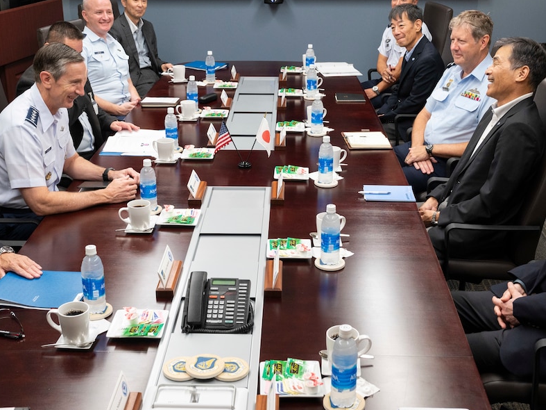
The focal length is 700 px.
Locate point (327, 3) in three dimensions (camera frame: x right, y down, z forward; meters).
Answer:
(0.52, -1.94, 6.79)

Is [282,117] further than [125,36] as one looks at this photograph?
No

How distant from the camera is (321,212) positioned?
2.66 m

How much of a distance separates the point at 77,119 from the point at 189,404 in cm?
250

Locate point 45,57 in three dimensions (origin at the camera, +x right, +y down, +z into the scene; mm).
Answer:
(-932, -604, 2888)

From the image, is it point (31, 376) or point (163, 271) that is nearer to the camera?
point (31, 376)

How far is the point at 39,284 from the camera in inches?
84.4

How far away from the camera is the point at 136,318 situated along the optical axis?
1.91m

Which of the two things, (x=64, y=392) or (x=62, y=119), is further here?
(x=62, y=119)

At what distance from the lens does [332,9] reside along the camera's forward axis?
6.80 m

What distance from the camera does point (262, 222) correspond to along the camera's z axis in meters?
2.59

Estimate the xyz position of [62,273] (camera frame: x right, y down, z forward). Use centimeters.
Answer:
(-66, 21, 220)

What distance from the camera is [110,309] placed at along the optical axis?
1.97 metres

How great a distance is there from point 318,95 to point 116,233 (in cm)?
226

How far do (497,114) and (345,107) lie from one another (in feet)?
4.38

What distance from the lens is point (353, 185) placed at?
2940 mm

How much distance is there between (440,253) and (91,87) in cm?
240

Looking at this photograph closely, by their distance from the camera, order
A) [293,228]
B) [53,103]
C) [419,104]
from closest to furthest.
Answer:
[293,228] < [53,103] < [419,104]

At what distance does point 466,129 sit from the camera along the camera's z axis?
3.79 metres

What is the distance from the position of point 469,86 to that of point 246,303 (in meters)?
2.30

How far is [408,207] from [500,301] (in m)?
0.53

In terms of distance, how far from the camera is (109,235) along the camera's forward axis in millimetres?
2487

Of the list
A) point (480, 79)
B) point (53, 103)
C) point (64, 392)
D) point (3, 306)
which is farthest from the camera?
point (480, 79)
